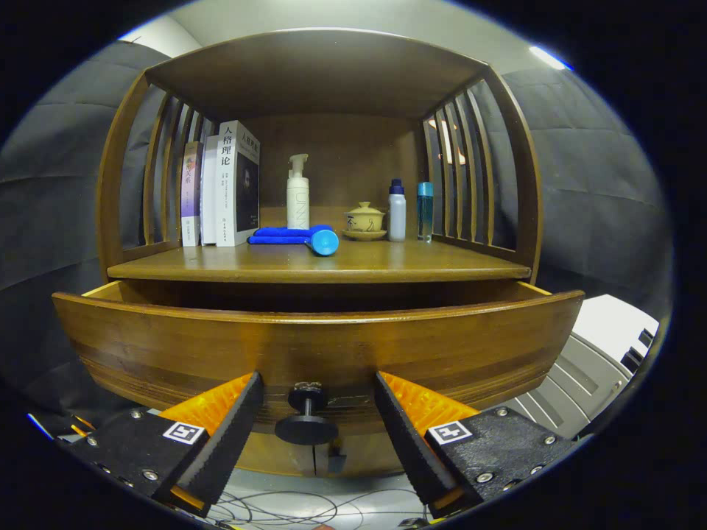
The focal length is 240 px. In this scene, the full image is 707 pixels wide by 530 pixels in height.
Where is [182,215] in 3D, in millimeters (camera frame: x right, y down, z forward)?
(-313, -112, 359)

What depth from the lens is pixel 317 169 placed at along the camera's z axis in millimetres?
521

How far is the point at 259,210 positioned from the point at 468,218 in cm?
44.7

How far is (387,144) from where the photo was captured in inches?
20.64

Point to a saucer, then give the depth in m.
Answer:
(366, 235), 0.446 m

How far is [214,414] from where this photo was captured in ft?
0.253

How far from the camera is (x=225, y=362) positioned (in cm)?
12.9

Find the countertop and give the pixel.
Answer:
(414, 260)

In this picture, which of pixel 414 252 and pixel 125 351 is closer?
pixel 125 351

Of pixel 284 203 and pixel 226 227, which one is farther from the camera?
pixel 284 203

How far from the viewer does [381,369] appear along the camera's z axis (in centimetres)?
14.4

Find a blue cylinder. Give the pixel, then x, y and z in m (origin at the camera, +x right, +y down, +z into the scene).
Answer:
(323, 242), at (-0.034, -0.030, 0.275)

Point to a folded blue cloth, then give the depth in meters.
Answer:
[282, 233], 0.401 meters

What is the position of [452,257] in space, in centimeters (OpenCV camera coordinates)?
(13.3, -1.3, 30.3)

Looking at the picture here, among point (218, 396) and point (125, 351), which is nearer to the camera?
point (218, 396)

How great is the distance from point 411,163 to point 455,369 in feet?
1.788

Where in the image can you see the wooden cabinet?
(319, 73)

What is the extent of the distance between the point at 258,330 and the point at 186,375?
8.2 cm

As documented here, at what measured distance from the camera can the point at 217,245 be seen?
368 millimetres

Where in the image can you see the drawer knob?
(307, 421)

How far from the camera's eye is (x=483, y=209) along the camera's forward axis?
338mm

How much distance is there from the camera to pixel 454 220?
439 millimetres

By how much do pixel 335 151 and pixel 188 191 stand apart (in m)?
0.345
